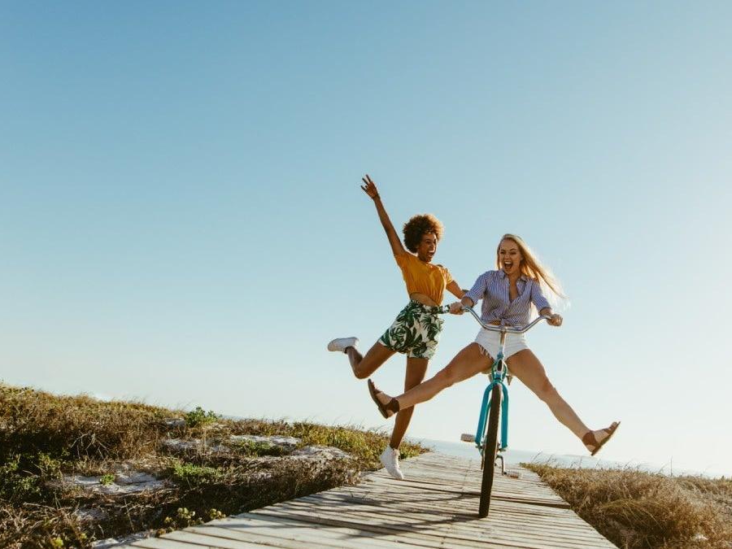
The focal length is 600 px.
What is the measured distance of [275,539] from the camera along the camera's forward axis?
11.7ft

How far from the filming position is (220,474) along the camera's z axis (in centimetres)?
699

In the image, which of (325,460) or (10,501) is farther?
(325,460)

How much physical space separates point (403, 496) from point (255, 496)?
5.65 feet

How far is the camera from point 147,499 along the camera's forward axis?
6.37 metres

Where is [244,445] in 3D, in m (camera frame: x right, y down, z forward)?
(-1.73, 2.44, 8.54)

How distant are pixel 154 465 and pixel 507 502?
4289mm

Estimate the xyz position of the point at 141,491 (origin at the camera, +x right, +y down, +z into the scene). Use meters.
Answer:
(-2.42, 2.35, 6.48)

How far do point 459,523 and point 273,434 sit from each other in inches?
225

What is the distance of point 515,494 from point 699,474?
27.8ft

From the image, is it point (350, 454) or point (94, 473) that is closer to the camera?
point (94, 473)

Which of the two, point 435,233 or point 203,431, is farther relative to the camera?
point 203,431

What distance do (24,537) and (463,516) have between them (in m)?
3.85

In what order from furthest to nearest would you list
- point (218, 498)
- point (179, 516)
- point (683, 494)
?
point (683, 494)
point (218, 498)
point (179, 516)

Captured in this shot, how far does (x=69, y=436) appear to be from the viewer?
26.6 ft

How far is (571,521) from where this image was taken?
17.4 feet

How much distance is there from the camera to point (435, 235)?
696cm

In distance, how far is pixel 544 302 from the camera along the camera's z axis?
584 centimetres

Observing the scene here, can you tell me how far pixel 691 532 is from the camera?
23.4ft

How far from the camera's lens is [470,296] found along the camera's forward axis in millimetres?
6028

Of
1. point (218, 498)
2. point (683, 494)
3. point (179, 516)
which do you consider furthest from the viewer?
point (683, 494)

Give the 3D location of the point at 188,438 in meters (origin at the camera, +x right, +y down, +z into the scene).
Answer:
(-2.68, 2.48, 9.04)

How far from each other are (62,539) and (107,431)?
10.4ft
